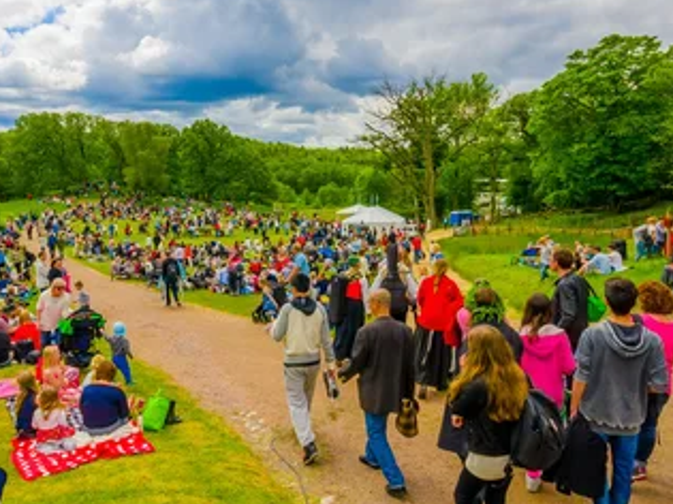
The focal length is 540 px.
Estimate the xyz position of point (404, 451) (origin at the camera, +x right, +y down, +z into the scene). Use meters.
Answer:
(0.72, 2.28, 6.50)

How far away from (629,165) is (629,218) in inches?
206

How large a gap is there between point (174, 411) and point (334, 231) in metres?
27.9

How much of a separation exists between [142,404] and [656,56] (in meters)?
42.1

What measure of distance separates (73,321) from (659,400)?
888 centimetres

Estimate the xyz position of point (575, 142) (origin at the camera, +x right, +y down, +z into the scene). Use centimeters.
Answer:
(1584, -761, 3934)

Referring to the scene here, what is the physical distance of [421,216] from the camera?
5510 cm

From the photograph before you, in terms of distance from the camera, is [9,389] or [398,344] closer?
[398,344]

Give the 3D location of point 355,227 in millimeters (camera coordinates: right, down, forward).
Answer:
(916, -1559, 33470)

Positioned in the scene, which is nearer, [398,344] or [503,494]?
[503,494]

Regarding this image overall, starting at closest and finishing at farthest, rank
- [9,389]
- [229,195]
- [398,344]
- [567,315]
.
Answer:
[398,344], [567,315], [9,389], [229,195]

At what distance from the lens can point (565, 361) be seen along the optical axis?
17.8 feet

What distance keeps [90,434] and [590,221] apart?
115ft

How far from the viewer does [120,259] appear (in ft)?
75.5

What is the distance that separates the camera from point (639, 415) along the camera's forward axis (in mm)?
4520

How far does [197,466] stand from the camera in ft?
19.0

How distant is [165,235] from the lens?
115ft

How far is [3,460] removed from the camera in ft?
19.3

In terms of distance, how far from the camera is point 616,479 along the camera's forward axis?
4768 mm

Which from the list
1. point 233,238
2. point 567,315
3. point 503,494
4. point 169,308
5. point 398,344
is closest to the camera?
point 503,494

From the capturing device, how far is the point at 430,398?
803cm

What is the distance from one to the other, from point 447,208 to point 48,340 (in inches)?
2161

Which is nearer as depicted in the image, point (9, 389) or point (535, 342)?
point (535, 342)
